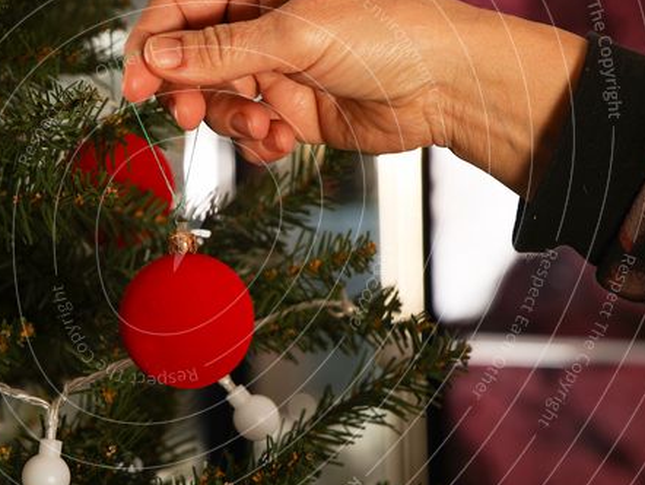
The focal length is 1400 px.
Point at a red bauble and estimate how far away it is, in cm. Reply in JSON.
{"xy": [187, 320], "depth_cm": 56.7}
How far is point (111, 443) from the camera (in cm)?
64.3
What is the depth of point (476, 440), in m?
0.769
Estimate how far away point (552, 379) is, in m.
0.782
